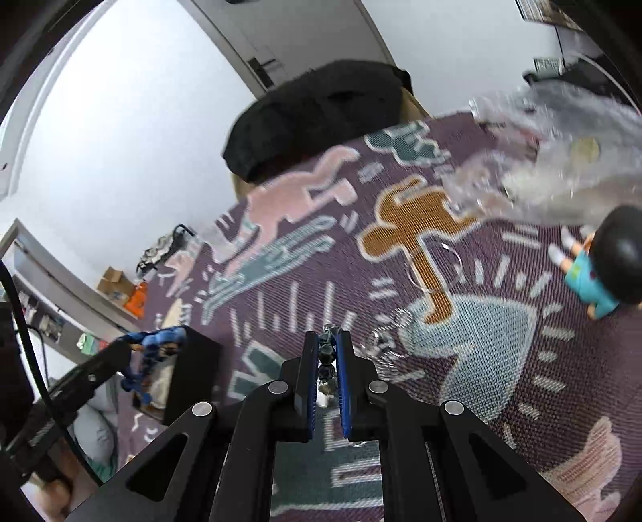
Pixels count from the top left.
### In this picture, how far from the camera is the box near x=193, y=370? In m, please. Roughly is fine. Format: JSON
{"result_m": 0.23}

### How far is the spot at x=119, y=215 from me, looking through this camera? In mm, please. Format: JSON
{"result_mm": 1474}

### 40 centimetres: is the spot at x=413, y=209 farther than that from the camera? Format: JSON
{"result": false}

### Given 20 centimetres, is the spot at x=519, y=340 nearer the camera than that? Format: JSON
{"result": true}

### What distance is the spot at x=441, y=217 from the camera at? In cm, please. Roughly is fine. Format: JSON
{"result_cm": 23}

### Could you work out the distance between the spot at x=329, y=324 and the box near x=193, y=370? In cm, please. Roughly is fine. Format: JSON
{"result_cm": 16}

